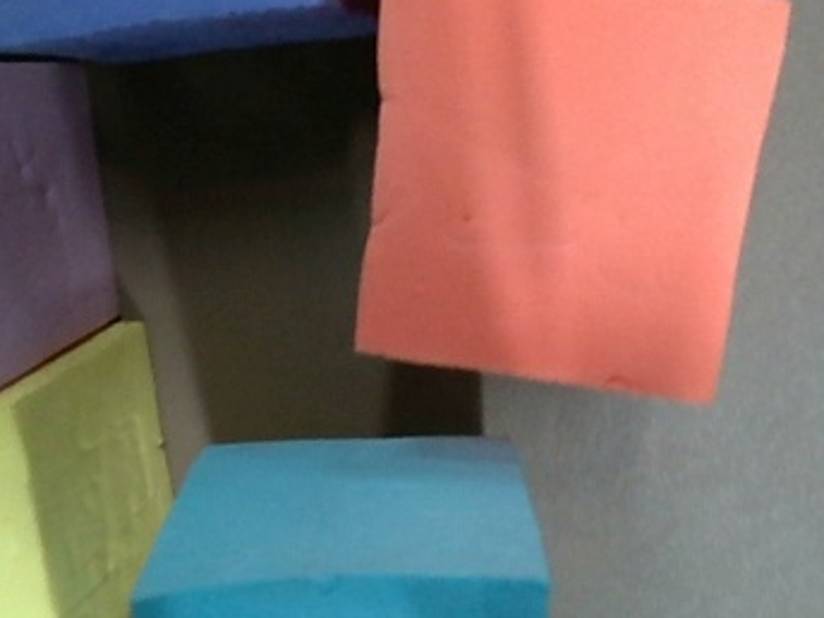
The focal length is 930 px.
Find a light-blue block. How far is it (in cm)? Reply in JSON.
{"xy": [343, 592], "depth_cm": 12.8}
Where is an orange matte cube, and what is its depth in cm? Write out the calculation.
Location: (573, 125)
Edges: (378, 164), (747, 201)
Size in the image = √((747 - 378)² + (201 - 164)²) = 371 px
True size ≈ 5.6 cm
Depth = focal length × true size / size in the image = 930 × 5.6 / 371 = 14.0 cm
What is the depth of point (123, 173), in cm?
21.1
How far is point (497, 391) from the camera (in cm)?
21.3
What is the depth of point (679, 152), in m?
0.137
